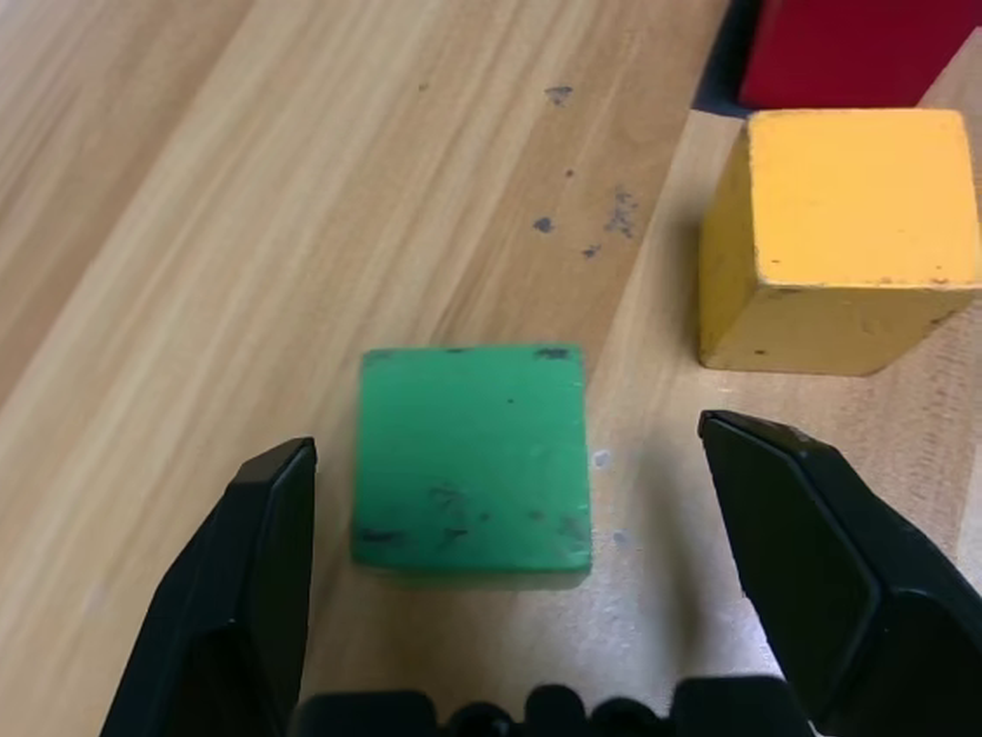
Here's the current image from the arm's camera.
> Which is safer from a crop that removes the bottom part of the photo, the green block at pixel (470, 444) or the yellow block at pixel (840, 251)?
The yellow block
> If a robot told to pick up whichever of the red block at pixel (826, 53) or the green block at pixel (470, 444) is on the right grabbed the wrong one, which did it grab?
The green block
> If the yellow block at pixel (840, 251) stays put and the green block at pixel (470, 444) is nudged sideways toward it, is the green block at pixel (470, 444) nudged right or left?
Right
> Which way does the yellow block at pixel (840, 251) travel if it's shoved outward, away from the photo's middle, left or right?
Right
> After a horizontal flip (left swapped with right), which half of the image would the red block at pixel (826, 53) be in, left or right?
Left
